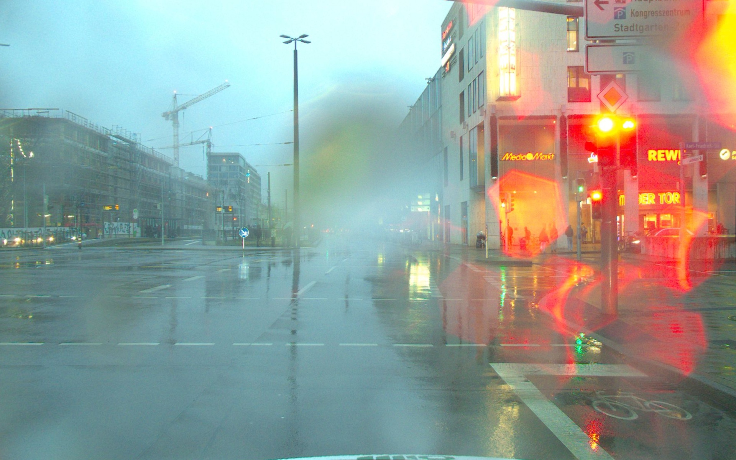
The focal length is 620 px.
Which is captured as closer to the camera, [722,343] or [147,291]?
[722,343]

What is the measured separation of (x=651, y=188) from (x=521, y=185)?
34.2 ft

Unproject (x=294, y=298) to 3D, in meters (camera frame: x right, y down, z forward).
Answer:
(-1.64, 1.42, 12.82)

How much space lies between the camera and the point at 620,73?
10.6 metres

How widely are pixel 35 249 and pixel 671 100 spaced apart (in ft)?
150

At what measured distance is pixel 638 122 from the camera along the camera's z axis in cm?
4539

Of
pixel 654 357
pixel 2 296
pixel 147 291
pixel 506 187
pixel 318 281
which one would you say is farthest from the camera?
pixel 506 187

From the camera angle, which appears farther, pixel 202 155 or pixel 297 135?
pixel 297 135

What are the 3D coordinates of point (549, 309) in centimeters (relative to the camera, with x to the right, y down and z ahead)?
(323, 146, 1140)

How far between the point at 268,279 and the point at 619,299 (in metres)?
29.3

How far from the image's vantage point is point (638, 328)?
9798 millimetres

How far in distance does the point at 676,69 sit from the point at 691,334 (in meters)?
4.54

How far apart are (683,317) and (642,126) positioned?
42711 mm

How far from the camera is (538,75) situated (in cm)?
1095

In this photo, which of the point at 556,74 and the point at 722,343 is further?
the point at 556,74

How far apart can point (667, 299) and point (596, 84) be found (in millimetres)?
4594

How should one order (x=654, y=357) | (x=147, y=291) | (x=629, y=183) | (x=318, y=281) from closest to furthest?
(x=654, y=357)
(x=147, y=291)
(x=318, y=281)
(x=629, y=183)

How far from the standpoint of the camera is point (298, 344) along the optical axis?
313 inches

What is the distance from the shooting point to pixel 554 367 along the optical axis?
687cm

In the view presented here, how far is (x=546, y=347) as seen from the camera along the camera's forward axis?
313 inches

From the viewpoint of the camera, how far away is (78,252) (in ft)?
134

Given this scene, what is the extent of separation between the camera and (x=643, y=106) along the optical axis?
149 ft

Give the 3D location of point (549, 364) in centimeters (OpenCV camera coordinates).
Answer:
(199, 149, 701)
